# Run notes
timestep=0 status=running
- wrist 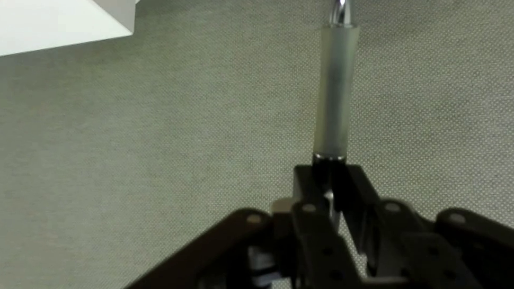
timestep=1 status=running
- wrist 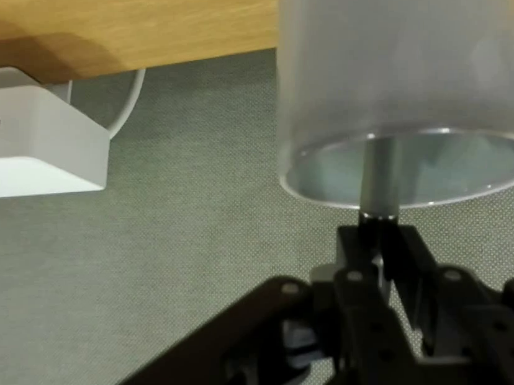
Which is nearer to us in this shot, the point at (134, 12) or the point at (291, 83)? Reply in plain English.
The point at (291, 83) is in front.

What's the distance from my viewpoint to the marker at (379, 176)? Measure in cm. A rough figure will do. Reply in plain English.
Close to 15 cm.

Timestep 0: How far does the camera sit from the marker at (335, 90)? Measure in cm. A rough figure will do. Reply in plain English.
It's roughly 15 cm from the lens.

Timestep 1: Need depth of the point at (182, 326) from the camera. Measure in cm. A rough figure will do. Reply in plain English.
Its depth is about 38 cm.

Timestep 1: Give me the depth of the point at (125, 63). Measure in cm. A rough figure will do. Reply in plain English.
It's roughly 33 cm from the lens.

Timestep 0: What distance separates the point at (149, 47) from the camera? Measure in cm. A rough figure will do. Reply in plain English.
42 cm or so.

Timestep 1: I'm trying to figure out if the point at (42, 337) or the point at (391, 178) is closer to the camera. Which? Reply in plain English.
Should be the point at (391, 178).

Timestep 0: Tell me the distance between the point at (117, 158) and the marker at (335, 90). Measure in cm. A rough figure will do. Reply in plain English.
They're about 31 cm apart.

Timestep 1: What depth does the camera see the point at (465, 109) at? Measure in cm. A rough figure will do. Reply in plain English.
Close to 12 cm.

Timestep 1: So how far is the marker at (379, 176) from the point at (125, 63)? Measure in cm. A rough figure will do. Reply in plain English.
I get 23 cm.

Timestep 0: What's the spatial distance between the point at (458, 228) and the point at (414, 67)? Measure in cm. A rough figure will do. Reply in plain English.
approx 25 cm

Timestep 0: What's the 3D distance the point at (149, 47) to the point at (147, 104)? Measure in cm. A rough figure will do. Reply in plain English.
Just about 6 cm.

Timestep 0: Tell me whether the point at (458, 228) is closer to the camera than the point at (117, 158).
yes

